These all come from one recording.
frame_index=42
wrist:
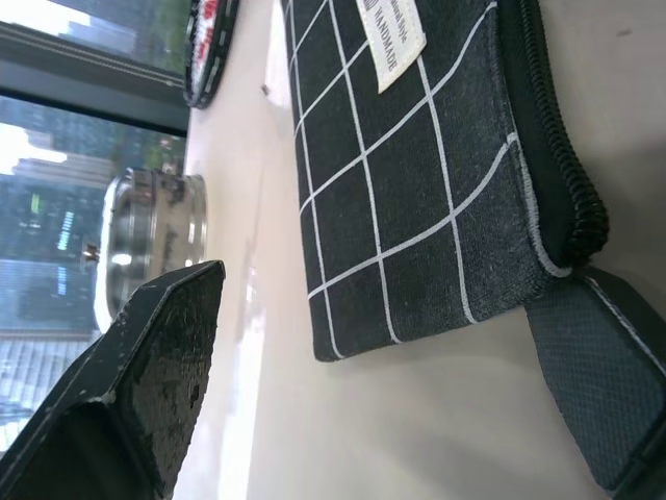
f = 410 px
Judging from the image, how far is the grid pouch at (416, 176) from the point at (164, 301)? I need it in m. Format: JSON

{"value_m": 0.078}

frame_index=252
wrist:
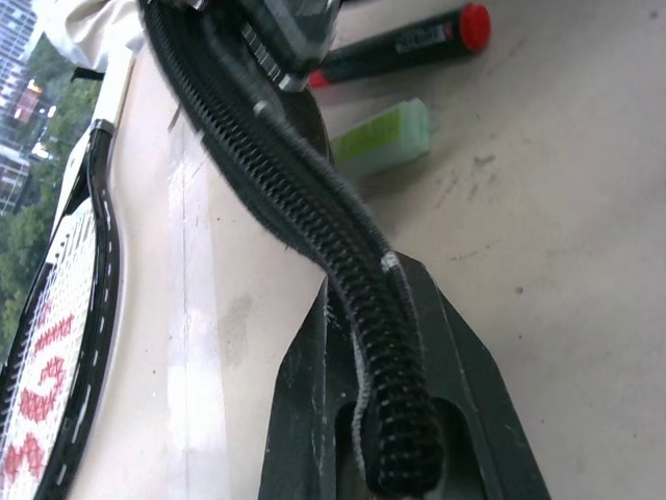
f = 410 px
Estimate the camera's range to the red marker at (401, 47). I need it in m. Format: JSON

{"value_m": 0.157}

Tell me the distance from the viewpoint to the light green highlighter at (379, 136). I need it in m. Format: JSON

{"value_m": 0.152}

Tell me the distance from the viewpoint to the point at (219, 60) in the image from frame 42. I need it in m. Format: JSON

{"value_m": 0.445}

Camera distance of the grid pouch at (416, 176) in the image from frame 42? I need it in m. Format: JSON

{"value_m": 0.119}

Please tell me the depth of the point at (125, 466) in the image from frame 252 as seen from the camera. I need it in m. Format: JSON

{"value_m": 0.243}

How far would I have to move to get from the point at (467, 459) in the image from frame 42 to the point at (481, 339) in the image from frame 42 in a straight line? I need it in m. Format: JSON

{"value_m": 0.030}

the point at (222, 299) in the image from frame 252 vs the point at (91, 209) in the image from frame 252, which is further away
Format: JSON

{"value": "point at (91, 209) in the image from frame 252"}

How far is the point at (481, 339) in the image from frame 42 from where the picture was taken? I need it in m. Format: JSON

{"value_m": 0.101}

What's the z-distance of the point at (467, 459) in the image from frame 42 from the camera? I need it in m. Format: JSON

{"value_m": 0.101}

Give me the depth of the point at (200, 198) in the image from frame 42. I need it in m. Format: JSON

{"value_m": 0.439}

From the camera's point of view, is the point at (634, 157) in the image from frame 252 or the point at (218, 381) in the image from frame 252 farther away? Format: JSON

{"value": "point at (218, 381) in the image from frame 252"}

